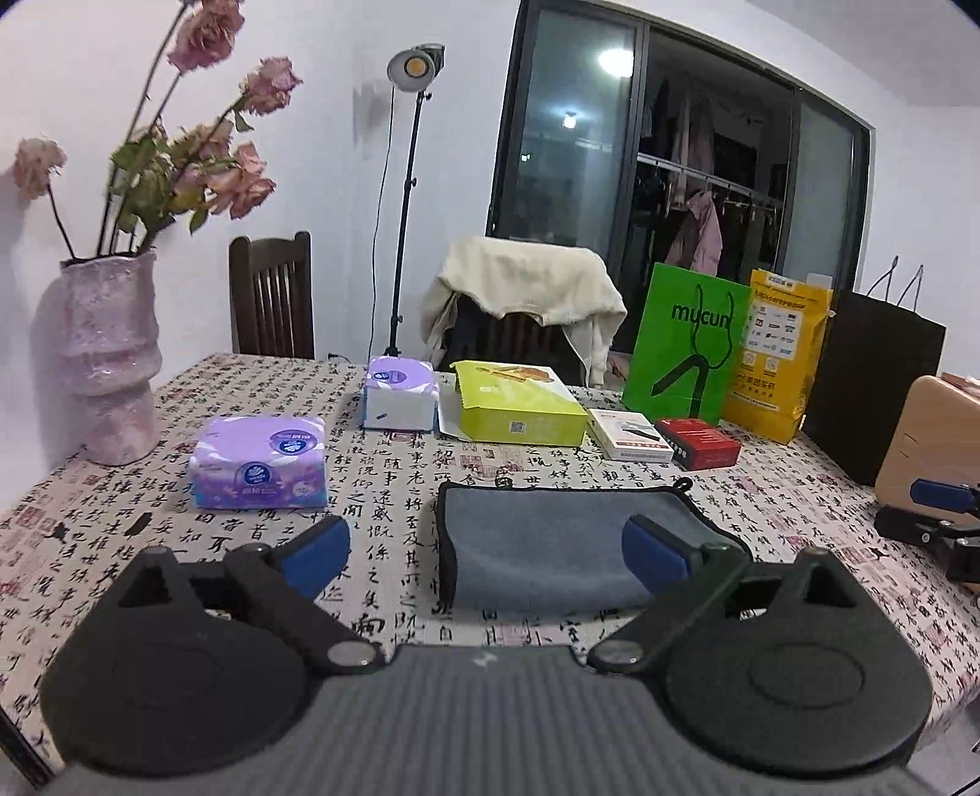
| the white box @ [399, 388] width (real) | 0.100 meters |
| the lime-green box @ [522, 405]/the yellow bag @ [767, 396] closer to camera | The lime-green box |
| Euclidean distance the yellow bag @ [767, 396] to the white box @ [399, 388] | 0.673 meters |
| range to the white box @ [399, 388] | 0.598 meters |
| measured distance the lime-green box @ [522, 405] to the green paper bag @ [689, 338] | 0.335 meters |
